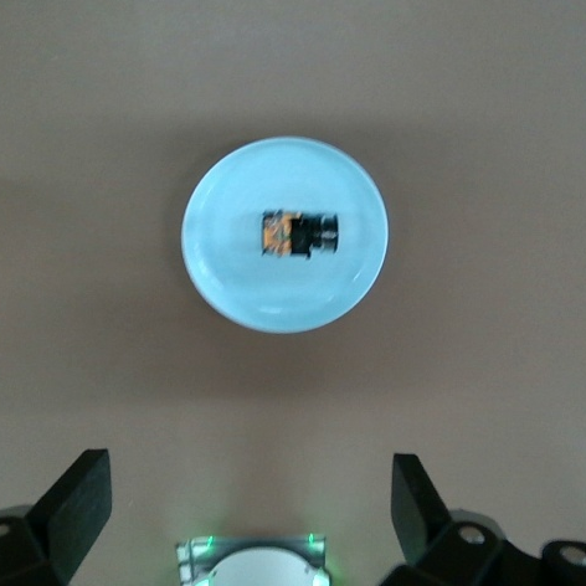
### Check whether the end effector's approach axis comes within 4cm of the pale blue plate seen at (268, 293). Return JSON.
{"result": true}

